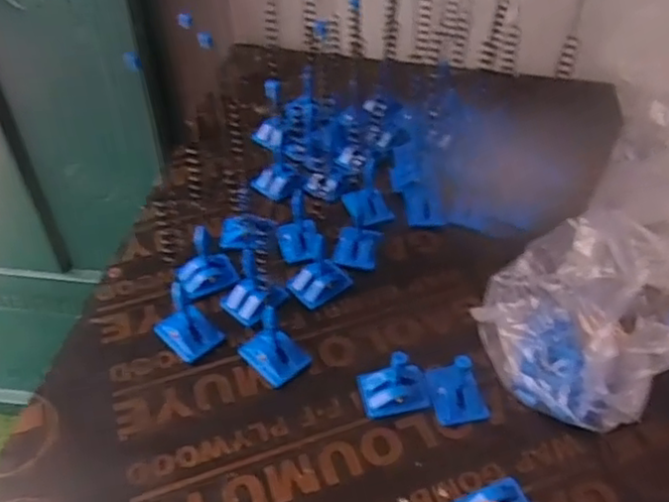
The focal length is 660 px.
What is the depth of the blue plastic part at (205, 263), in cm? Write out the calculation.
Edges: (195, 227), (228, 288)
Actual size ≈ 5.4 cm
Size in pixels = √((228 - 195)² + (288 - 227)²) = 69 px
Depth = focal length · actual size / size in pixels = 660 · 5.4 / 69 = 51.7 cm
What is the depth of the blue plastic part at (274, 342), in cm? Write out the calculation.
Edges: (265, 306), (309, 365)
Actual size ≈ 5.2 cm
Size in pixels = √((309 - 265)² + (365 - 306)²) = 74 px
Depth = focal length · actual size / size in pixels = 660 · 5.2 / 74 = 46.4 cm
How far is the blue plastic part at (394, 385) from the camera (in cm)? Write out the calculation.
Edges: (359, 393), (424, 376)
Actual size ≈ 4.6 cm
Size in pixels = √((424 - 359)² + (393 - 376)²) = 67 px
Depth = focal length · actual size / size in pixels = 660 · 4.6 / 67 = 45.3 cm
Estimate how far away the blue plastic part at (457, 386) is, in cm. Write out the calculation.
Edges: (456, 356), (478, 421)
Actual size ≈ 4.7 cm
Size in pixels = √((478 - 456)² + (421 - 356)²) = 69 px
Depth = focal length · actual size / size in pixels = 660 · 4.7 / 69 = 45.0 cm
